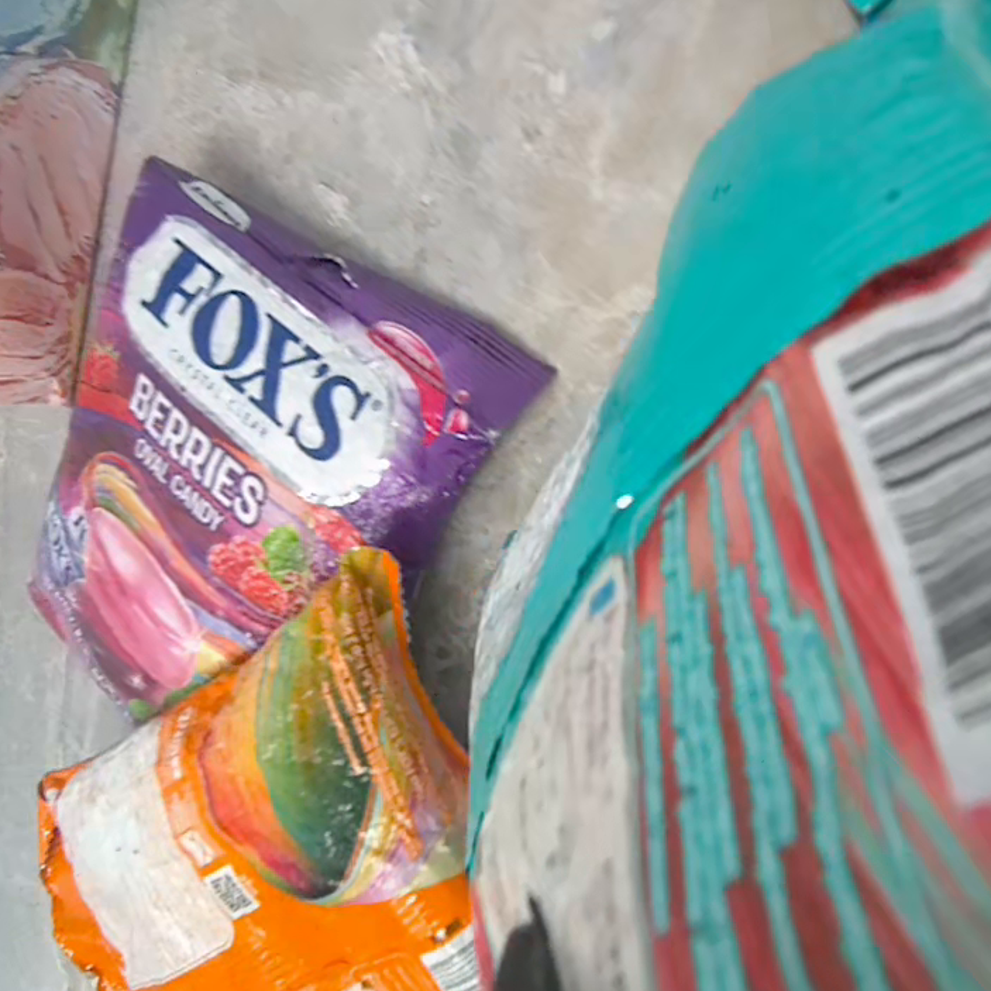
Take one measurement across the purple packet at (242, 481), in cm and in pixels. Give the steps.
Actual size ≈ 12.6 cm
Opposite edges: (132, 701), (350, 267)
Size in the image = √((350 - 132)² + (701 - 267)²) = 486 px
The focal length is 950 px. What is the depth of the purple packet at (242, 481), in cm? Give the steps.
Distance from the camera = focal length × actual size / size in the image = 950 × 12.6 / 486 = 24.6 cm
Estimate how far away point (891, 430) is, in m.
0.076
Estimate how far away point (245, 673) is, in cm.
21.7
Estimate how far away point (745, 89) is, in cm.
20.0
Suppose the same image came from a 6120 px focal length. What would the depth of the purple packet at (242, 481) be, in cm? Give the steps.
Distance from the camera = focal length × actual size / size in the image = 6120 × 12.6 / 486 = 158.7 cm
